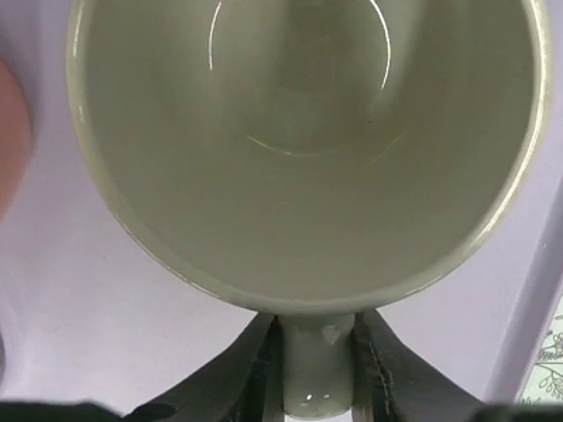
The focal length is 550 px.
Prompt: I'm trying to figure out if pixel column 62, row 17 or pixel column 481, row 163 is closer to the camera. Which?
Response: pixel column 481, row 163

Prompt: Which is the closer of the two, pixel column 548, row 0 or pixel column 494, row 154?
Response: pixel column 494, row 154

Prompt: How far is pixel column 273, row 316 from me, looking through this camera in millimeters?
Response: 123 mm

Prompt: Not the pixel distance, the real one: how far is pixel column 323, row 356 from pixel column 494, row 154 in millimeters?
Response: 55 mm

